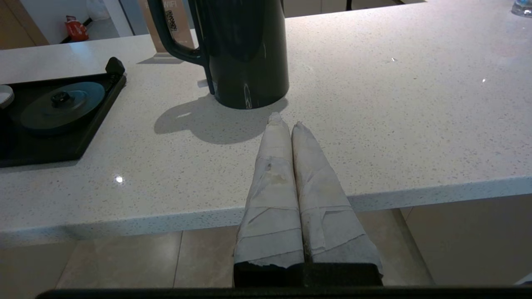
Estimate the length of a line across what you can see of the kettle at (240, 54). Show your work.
Real size ≈ 18.1 cm
Endpoints: (171, 54), (286, 54)
Size in the image = 286 - 171 = 115 px
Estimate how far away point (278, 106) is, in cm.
44.4
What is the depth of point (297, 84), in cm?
48.8
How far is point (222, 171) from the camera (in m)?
0.355
